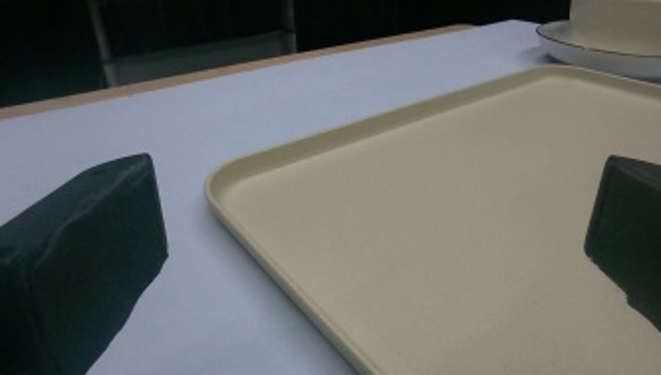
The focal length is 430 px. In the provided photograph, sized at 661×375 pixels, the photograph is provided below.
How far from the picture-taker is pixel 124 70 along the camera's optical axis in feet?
5.238

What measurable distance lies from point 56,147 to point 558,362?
32.6cm

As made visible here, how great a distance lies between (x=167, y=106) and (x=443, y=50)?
1.094 feet

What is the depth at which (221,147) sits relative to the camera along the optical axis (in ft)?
0.995

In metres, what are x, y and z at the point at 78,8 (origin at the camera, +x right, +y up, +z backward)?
(-0.843, 0.598, -1.469)

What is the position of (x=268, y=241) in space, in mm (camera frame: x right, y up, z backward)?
(-29, -26, -210)

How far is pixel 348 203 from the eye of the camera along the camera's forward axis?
0.236m

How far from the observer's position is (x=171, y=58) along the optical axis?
1659 mm

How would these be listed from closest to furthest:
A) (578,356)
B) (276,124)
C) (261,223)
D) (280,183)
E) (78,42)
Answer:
(578,356) → (261,223) → (280,183) → (276,124) → (78,42)

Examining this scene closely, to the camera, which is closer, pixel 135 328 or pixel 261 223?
pixel 135 328

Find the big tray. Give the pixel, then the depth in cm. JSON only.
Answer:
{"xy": [523, 249], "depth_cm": 20.1}

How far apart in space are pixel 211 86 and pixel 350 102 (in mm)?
141

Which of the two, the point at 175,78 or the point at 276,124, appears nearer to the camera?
the point at 276,124

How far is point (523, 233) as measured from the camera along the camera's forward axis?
21.1cm

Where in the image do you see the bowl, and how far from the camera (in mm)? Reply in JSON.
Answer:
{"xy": [638, 16], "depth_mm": 404}

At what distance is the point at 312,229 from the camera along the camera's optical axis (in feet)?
0.712

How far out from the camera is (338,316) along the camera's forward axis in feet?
0.552

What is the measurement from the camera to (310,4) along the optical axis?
6.173ft

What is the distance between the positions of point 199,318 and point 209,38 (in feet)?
6.205
